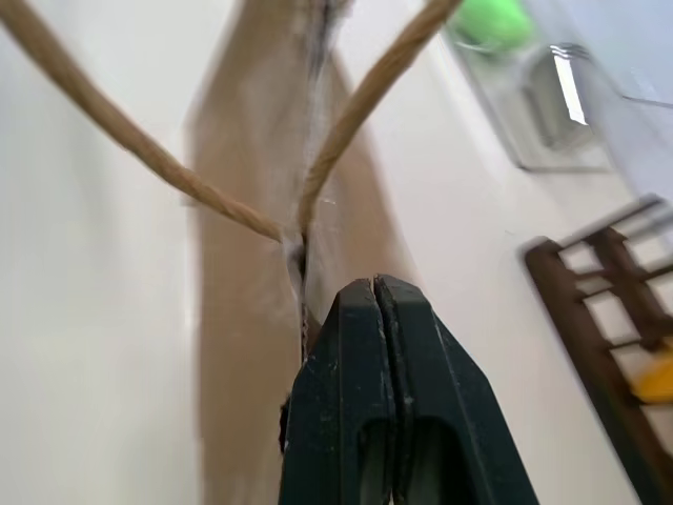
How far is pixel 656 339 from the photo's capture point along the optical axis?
11.84 inches

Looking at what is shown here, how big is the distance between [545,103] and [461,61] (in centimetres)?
9.1

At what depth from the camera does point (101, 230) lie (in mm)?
196

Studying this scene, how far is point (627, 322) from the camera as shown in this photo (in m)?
0.33

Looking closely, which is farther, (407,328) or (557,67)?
(557,67)

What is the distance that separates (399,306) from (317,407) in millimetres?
23

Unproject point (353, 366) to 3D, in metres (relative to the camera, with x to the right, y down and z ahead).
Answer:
(0.003, 0.018, 0.066)

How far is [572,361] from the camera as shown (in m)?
0.29

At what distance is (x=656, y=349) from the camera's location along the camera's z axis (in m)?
0.30

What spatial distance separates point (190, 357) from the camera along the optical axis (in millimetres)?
184

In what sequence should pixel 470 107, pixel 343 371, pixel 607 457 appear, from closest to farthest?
pixel 343 371 → pixel 607 457 → pixel 470 107

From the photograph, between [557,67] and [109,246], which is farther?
[557,67]

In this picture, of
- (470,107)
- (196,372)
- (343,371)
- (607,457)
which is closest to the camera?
(343,371)

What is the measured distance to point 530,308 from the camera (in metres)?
0.30

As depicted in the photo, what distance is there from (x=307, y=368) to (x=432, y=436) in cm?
2.2

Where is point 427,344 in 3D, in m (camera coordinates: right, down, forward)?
(0.016, 0.015, 0.069)

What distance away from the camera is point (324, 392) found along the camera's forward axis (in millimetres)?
64

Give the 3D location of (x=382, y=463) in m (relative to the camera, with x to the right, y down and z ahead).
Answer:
(0.008, 0.032, 0.064)

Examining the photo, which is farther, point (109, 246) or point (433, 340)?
point (109, 246)

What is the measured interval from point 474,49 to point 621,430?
1.202 feet

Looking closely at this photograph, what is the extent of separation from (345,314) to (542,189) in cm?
36.0

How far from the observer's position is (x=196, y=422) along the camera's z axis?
6.71 inches

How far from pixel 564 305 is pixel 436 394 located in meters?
0.28
